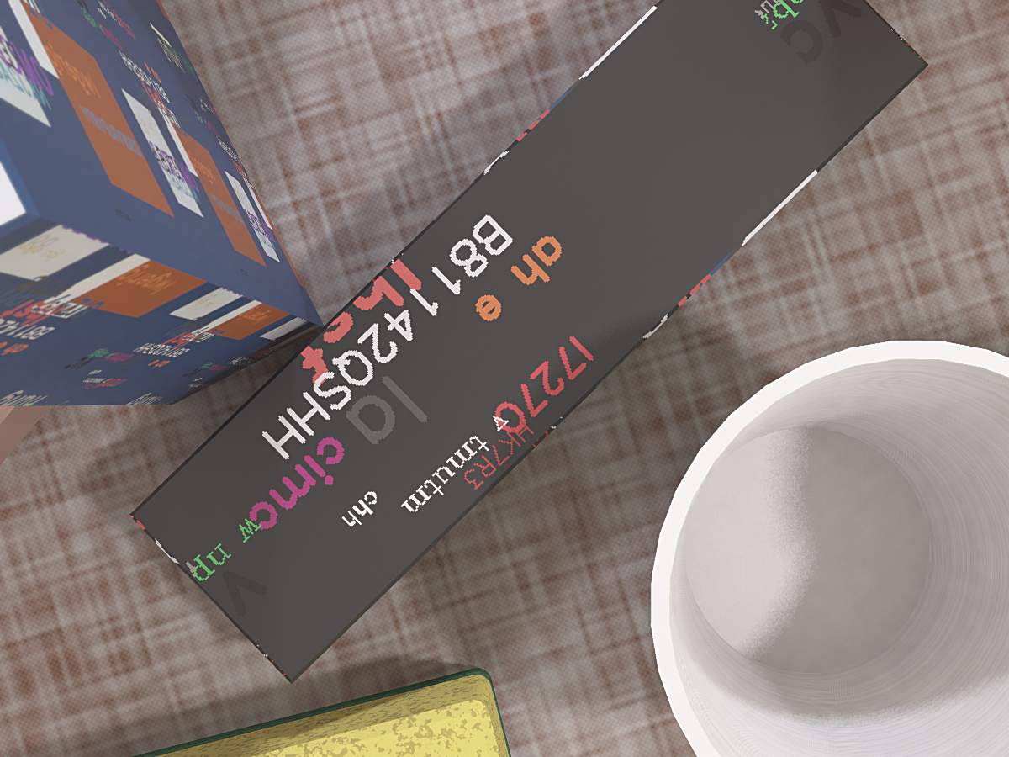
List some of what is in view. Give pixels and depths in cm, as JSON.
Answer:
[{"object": "cup", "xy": [846, 563], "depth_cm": 29.2}]

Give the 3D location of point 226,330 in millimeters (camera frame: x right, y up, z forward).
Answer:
(-50, 9, 232)

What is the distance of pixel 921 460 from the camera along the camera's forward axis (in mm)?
278

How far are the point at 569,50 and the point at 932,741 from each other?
16.7 cm

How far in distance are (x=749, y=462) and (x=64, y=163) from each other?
0.625ft

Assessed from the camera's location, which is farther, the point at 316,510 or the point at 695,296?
the point at 695,296

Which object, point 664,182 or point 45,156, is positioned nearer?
point 45,156

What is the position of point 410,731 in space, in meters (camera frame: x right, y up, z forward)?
(-0.019, -0.071, 0.261)

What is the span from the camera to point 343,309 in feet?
0.862

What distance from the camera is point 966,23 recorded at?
0.298 m

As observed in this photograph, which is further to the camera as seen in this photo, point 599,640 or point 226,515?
point 599,640

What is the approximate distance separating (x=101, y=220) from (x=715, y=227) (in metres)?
0.150

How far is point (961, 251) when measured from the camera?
297 millimetres

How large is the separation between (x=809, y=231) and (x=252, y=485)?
0.451 ft

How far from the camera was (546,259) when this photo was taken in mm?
262

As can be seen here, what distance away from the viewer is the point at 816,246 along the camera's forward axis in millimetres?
297

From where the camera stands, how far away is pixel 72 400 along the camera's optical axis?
22.4 cm

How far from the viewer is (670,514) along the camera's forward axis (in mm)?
213
